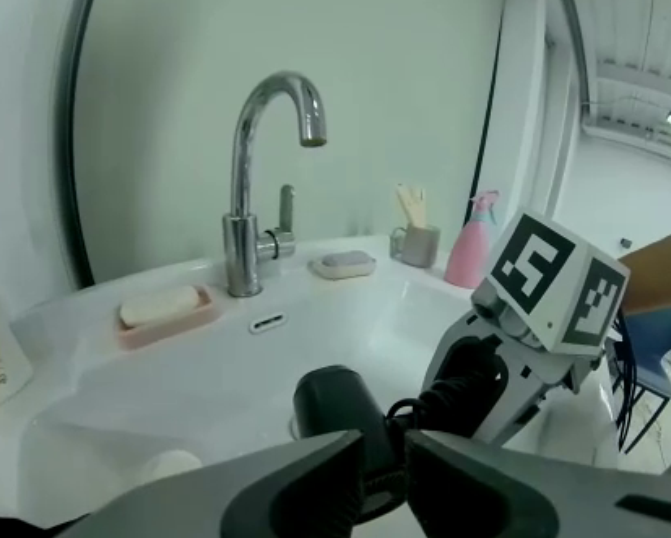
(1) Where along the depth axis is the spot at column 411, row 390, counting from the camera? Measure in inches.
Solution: ~14 in.
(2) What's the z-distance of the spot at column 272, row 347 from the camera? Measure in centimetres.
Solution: ~33 cm.
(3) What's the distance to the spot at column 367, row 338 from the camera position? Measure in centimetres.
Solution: ~45 cm.
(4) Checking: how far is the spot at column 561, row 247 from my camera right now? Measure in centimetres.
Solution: ~10 cm.
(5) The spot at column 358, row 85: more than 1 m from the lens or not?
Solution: No.
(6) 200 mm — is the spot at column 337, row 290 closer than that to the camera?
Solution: No.
